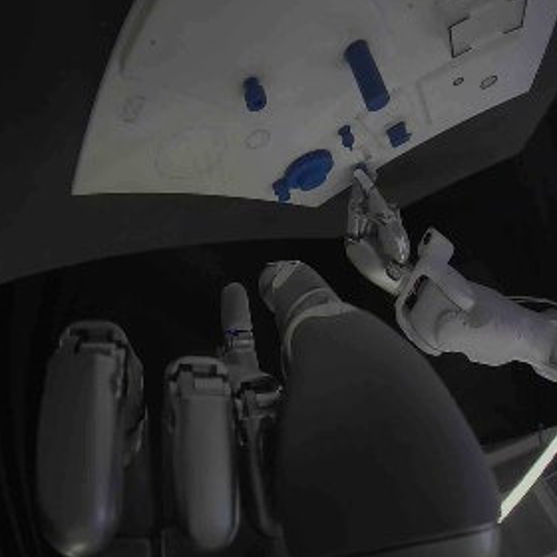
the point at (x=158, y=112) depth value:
0.166 meters.
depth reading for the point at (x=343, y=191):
0.477 meters.
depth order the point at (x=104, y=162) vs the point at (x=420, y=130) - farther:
The point at (x=420, y=130).
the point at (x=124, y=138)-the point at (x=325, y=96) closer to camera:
The point at (x=124, y=138).
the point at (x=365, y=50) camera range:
0.152 meters.
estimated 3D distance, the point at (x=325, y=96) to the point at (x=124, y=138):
0.152 meters.
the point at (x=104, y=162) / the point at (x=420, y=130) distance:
0.363 meters.
